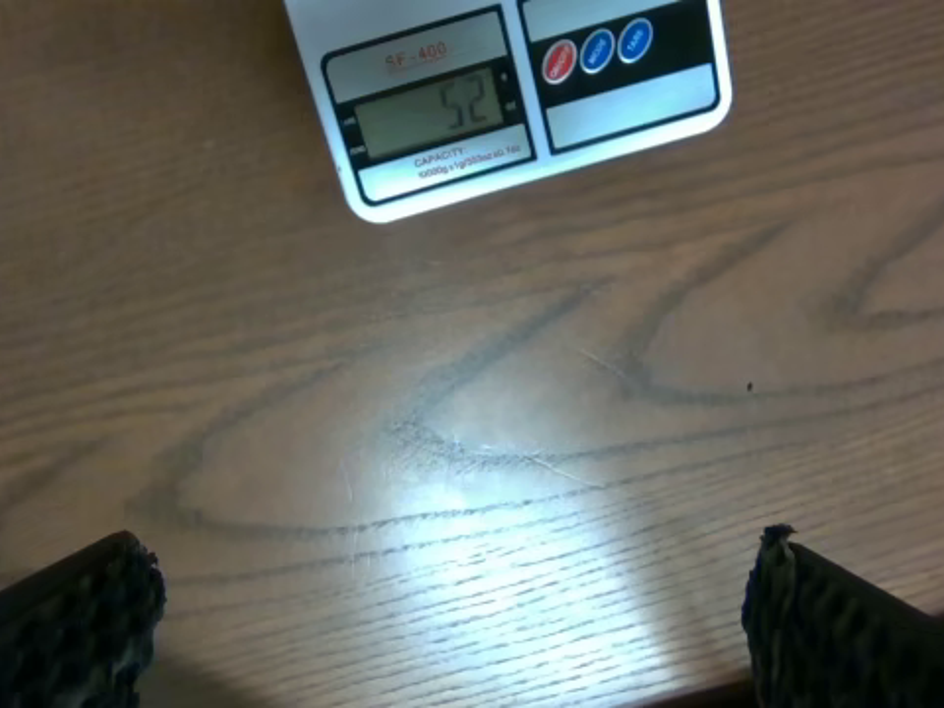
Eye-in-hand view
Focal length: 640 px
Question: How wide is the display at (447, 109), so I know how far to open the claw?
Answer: ~20 millimeters.

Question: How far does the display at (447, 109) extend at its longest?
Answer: ~51 millimeters.

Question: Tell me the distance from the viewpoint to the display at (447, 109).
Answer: ~234 millimeters.

